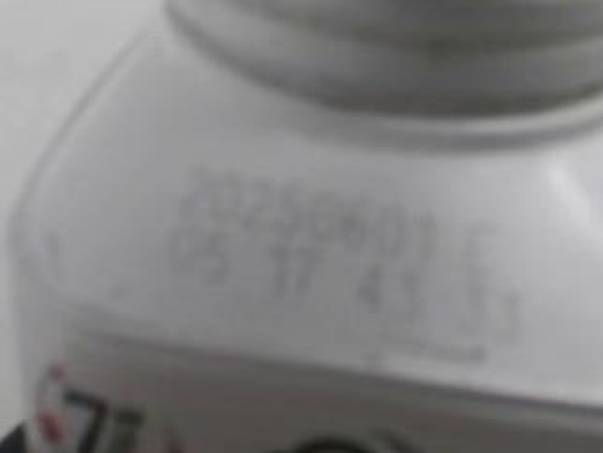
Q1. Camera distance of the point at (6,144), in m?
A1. I'd estimate 0.217 m.

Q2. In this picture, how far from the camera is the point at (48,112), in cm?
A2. Estimated at 22.9 cm.

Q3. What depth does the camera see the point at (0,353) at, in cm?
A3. Maybe 16.9 cm.

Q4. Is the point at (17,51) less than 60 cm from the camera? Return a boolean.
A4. True

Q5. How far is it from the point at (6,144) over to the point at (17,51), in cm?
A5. Straight line: 4.5 cm.

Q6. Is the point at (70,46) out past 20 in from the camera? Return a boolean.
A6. False

